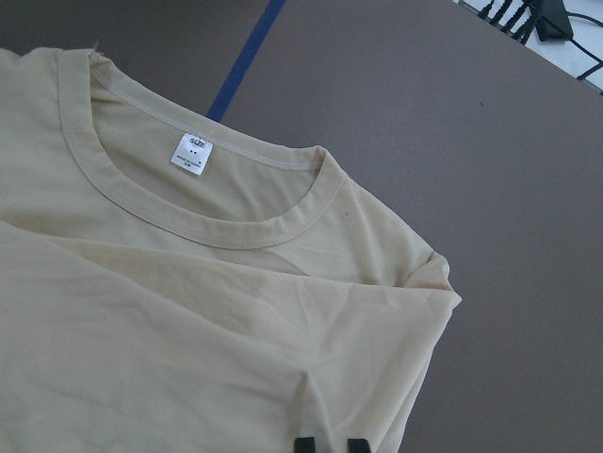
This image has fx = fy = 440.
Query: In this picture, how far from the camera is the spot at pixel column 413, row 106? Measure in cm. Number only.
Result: 34.7
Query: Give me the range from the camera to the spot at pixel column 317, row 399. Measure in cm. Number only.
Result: 23.5
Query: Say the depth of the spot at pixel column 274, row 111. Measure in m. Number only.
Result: 0.315
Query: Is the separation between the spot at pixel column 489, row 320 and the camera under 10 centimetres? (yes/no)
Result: No.
